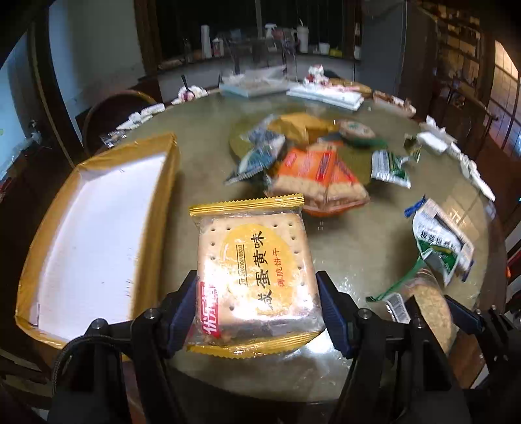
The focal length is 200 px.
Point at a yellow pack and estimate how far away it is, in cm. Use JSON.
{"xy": [254, 271], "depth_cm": 11.2}
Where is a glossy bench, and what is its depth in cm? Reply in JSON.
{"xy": [374, 261], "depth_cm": 20.7}
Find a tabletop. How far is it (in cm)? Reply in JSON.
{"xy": [358, 241], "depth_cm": 22.6}
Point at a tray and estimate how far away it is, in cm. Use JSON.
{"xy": [98, 228], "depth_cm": 20.9}
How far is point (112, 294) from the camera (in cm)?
15.2
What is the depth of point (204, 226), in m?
0.130
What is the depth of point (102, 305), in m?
0.143
